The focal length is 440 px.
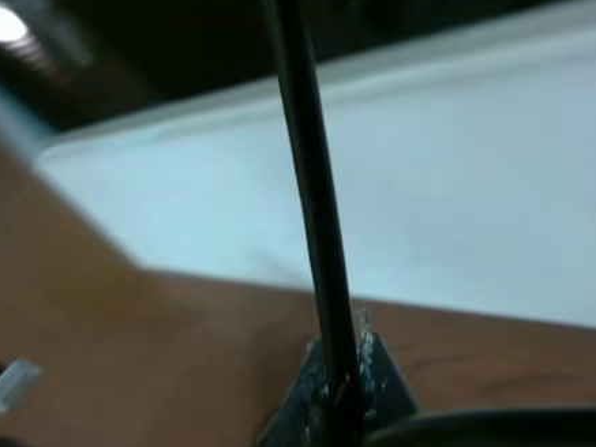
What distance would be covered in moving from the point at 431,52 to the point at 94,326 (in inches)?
39.41

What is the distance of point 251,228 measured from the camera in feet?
2.437

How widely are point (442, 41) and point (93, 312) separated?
1026 millimetres

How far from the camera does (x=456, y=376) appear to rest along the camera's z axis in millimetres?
553

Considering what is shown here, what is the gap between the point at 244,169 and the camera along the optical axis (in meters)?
0.625

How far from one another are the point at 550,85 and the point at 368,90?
0.519 feet

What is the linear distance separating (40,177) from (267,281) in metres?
0.552

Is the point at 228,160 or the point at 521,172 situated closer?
the point at 521,172

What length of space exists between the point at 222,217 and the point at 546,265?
502 millimetres

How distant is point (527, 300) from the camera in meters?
0.527

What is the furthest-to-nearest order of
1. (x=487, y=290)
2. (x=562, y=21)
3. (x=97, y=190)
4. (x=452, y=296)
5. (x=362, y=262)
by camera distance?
1. (x=97, y=190)
2. (x=362, y=262)
3. (x=452, y=296)
4. (x=487, y=290)
5. (x=562, y=21)

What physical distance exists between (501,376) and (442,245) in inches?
6.95

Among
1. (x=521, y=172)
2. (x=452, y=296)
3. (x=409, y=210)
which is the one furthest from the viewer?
(x=452, y=296)

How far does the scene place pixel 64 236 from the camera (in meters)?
1.045

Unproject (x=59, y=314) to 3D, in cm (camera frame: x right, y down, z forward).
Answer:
(-53.5, 20.4, 105.2)

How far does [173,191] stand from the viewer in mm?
787

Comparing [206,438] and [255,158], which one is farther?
[206,438]

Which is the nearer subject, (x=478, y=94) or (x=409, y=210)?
(x=478, y=94)

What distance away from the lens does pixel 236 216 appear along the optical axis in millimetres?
739

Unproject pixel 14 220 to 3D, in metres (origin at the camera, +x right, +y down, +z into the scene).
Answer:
(-0.583, -0.008, 0.968)

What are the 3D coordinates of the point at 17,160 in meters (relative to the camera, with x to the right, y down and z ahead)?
(-0.579, -0.132, 0.967)

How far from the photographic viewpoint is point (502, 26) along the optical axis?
0.336 metres

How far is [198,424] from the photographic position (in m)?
0.716
